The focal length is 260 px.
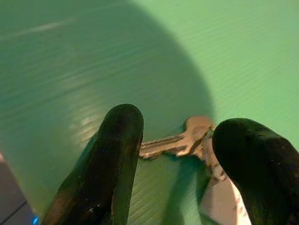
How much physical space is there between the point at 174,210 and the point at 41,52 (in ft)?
0.300

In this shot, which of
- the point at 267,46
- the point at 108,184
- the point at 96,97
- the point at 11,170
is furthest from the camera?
the point at 267,46

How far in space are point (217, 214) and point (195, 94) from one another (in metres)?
0.060

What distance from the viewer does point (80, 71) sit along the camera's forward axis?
0.121m

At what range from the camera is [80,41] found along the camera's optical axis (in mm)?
128

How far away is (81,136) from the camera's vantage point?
10.7cm

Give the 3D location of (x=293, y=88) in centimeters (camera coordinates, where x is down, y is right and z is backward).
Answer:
(-1.6, 9.9, -17.0)

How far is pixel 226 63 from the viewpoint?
157 millimetres

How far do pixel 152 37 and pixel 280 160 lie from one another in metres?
0.102

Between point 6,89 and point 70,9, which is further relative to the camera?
point 70,9

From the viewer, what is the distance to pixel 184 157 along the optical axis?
119 millimetres

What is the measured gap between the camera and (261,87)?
0.524 feet

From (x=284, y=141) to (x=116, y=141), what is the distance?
0.047m

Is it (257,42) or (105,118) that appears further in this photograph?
(257,42)

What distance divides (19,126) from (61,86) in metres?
0.024

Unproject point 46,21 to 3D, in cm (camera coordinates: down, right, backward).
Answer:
(-4.4, -5.0, -12.6)

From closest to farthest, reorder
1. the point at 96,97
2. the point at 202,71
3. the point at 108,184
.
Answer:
the point at 108,184 → the point at 96,97 → the point at 202,71

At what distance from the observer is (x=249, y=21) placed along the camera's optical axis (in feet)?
0.605

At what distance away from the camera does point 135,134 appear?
0.300 ft

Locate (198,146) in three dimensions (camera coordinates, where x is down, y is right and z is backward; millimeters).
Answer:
(16, 23, -118)

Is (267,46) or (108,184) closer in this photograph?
(108,184)

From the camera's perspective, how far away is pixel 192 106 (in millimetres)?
132
